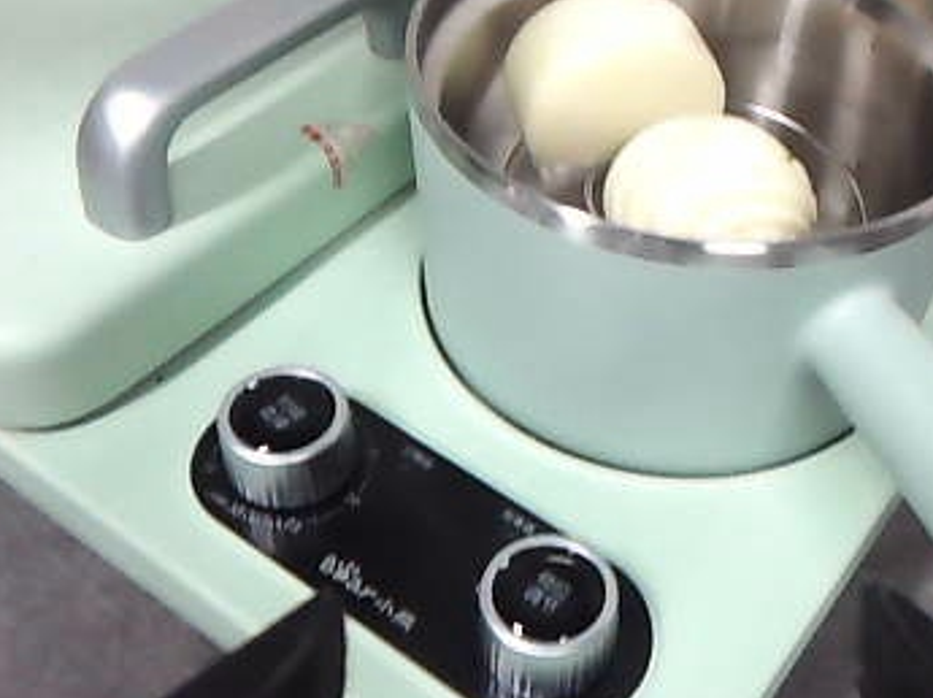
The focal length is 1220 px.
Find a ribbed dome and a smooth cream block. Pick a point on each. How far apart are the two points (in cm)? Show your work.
Ribbed dome: pixel (712, 179), depth ≈ 31.1 cm
Smooth cream block: pixel (607, 71), depth ≈ 34.5 cm
Gap in the image plane ≈ 4.4 cm
Depth gap = 34.5 - 31.1 = 3.4 cm
Straight-line distance = √(gap in the image plane² + depth gap²) = √(4.4² + 3.4²) = 5.6 cm
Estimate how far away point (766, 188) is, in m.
0.311
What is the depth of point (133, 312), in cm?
32.2
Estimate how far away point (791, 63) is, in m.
0.371
